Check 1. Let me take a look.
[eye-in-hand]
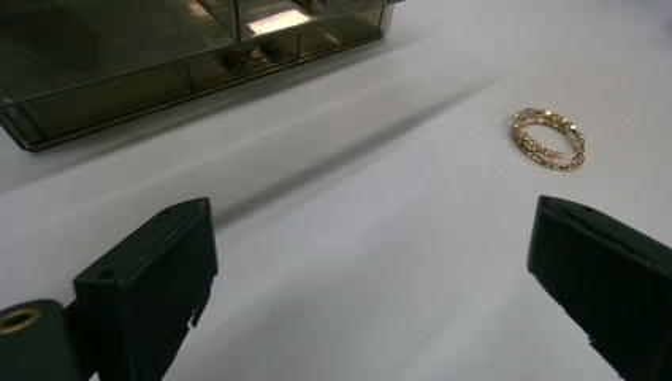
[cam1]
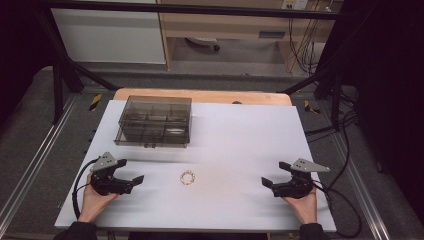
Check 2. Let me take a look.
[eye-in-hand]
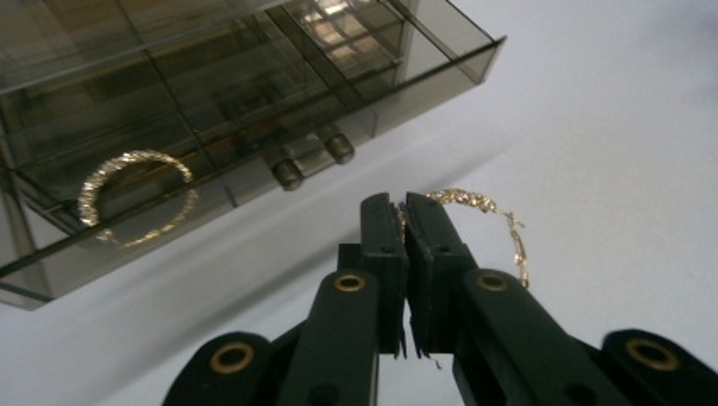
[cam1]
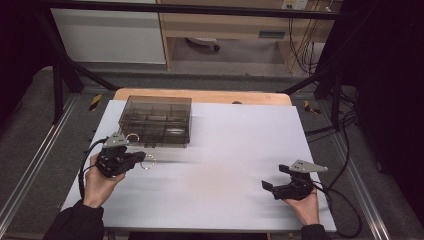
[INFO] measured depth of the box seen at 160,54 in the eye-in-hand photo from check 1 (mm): 169
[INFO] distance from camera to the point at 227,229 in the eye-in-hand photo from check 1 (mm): 150
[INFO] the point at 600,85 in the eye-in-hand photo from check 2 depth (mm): 312
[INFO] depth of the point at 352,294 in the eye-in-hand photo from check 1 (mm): 138
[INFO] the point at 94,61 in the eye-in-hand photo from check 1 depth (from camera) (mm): 154
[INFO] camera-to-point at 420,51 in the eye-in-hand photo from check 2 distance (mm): 226
